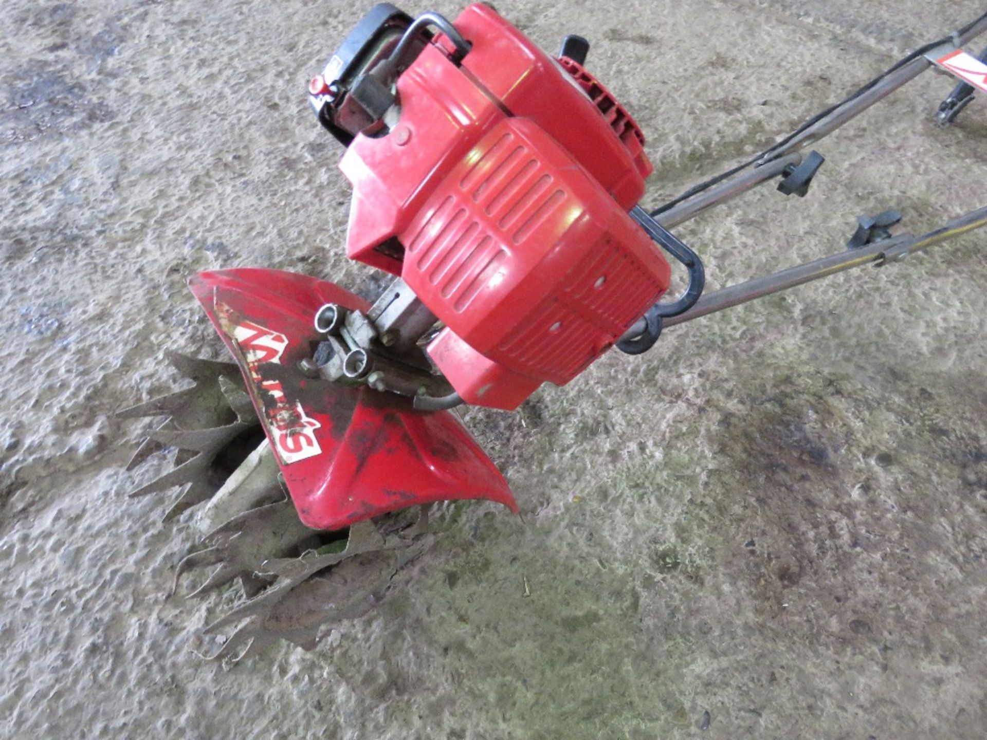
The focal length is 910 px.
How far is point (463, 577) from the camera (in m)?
0.808
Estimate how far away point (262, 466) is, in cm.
71.5
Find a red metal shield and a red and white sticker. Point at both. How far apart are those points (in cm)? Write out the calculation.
Red metal shield: pixel (337, 419), depth ≈ 67.6 cm
Red and white sticker: pixel (272, 394), depth ≈ 66.8 cm
Difference across the image ≈ 5.0 cm
Depth difference = 67.6 − 66.8 = 0.8 cm
Straight-line distance = √(difference across the image² + depth difference²) = √(5.0² + 0.8²) = 5.1 cm
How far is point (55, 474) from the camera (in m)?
0.870
